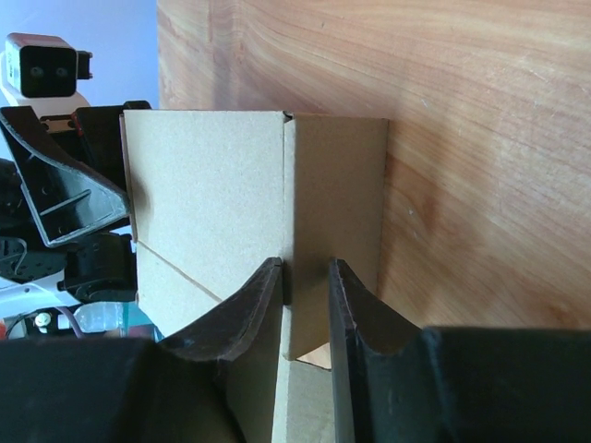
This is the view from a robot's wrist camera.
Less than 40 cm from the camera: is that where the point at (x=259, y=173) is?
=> Yes.
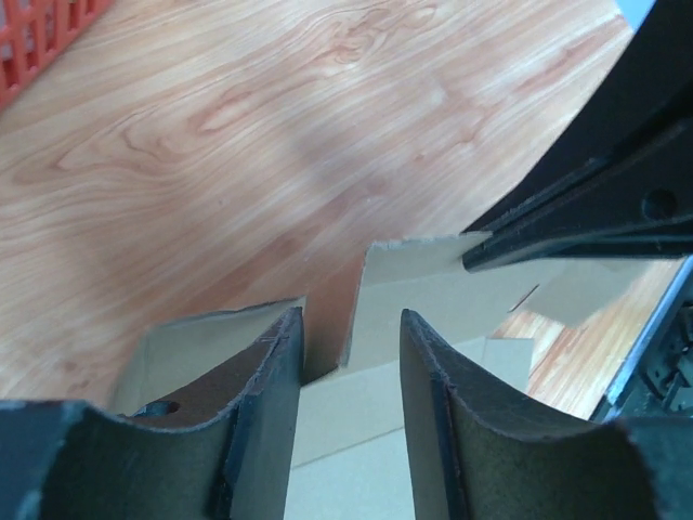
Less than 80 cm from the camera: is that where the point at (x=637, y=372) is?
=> Yes.
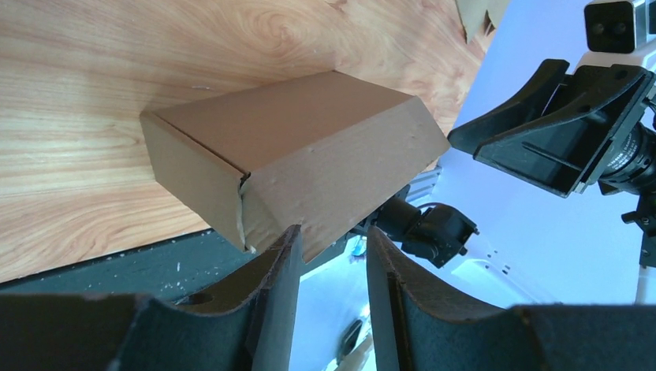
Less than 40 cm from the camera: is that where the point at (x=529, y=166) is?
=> Yes.
